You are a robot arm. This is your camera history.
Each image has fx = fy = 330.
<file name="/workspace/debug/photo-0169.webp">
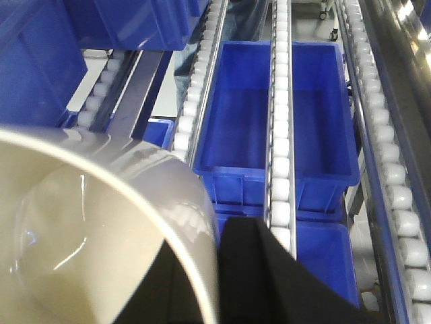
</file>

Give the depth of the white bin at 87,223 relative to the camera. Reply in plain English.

Around 0.154 m.

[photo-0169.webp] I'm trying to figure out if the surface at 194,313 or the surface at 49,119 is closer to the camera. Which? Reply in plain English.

The closer one is the surface at 194,313.

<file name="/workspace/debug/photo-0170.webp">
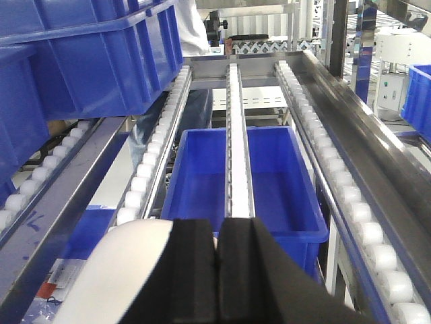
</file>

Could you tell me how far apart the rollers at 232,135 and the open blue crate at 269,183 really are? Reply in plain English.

I'd say 0.487 m.

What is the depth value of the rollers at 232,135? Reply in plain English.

It's 0.613 m away.

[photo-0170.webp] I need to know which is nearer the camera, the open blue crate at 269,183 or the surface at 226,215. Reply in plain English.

I'd say the surface at 226,215.

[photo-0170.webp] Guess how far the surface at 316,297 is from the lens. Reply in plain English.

Its depth is about 0.073 m.

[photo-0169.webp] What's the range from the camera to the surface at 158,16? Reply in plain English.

The camera is 0.544 m from the surface at 158,16.

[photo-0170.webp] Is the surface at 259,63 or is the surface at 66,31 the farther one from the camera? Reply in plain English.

That would be the surface at 259,63.

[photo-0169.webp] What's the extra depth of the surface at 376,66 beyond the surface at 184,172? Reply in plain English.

The surface at 376,66 is farther by 0.475 m.

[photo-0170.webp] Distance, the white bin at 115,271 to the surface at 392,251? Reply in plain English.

About 0.288 m, straight-line.

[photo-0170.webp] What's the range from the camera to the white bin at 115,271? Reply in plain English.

0.215 m, roughly.

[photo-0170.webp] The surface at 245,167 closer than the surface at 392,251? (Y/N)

N

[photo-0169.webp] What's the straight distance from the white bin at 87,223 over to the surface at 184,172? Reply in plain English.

I'd say 0.069 m.

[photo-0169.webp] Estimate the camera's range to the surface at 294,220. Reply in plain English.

0.410 m from the camera.

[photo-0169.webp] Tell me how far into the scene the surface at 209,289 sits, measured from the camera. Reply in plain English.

Roughly 0.075 m from the viewpoint.

